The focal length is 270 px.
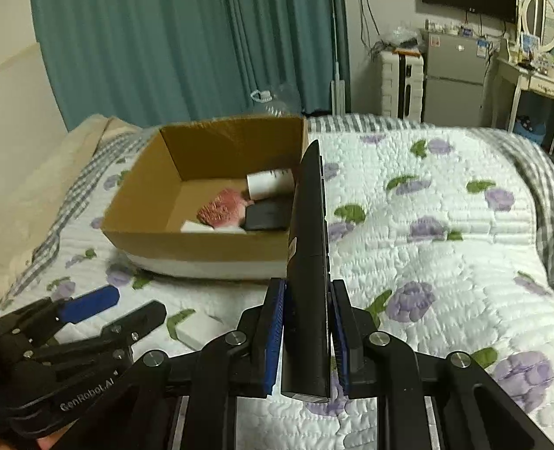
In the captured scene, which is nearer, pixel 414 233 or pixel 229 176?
pixel 414 233

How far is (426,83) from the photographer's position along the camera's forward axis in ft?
4.562

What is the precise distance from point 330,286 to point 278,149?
291 mm

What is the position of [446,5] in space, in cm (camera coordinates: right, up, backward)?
(118.7, 161.4, -117.7)

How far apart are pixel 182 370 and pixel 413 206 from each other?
284 millimetres

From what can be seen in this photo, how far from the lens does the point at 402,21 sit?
142.9 cm

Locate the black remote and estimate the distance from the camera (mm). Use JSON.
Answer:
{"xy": [267, 215], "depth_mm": 321}

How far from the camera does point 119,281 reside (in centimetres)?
29.6

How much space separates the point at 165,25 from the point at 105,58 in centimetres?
50.3

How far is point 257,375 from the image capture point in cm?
6.7

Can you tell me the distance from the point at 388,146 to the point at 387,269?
0.784 ft

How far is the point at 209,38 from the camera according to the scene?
164.2cm

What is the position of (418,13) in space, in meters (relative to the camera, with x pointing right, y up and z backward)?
(0.998, 1.575, -1.327)

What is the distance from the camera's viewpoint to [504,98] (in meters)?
1.379

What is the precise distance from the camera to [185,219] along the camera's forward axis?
0.384m

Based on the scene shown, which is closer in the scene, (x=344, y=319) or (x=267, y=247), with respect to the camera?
(x=344, y=319)

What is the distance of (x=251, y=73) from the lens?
2.170 metres

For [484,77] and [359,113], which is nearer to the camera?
[484,77]
